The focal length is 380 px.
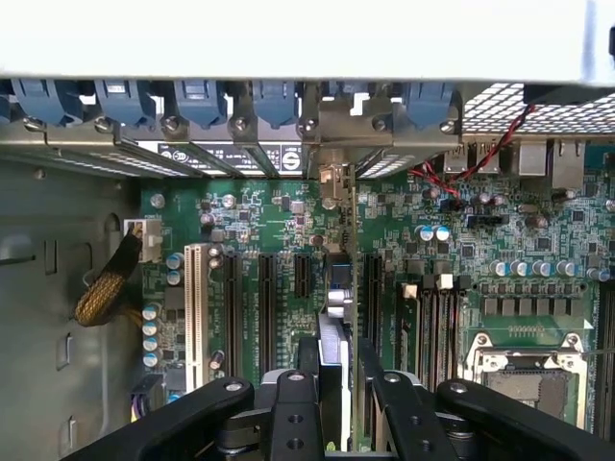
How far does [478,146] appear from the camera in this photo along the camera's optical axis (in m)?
0.205

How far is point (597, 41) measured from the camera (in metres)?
0.071

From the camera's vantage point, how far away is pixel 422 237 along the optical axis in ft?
0.709

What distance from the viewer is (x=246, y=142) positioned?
11.4 centimetres

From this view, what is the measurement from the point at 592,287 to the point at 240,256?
21.2cm

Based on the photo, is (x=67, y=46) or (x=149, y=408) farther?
(x=149, y=408)

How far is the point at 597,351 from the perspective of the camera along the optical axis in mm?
213

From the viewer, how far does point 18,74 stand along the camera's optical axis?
2.71 inches

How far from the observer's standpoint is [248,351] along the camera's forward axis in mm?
225

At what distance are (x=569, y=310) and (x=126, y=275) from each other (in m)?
0.242

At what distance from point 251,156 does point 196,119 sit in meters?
0.041

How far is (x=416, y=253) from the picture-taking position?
0.733 feet

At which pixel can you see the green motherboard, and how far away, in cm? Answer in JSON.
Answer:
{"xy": [538, 220], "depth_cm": 21.5}

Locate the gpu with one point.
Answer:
[336, 327]

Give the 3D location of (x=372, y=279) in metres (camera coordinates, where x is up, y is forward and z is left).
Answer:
(-0.026, 0.219, -0.038)

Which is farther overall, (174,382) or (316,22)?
(174,382)

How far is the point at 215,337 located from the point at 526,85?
19.6 centimetres

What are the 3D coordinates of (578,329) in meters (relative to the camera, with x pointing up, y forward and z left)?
(-0.058, 0.227, -0.165)

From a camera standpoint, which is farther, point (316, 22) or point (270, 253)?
point (270, 253)
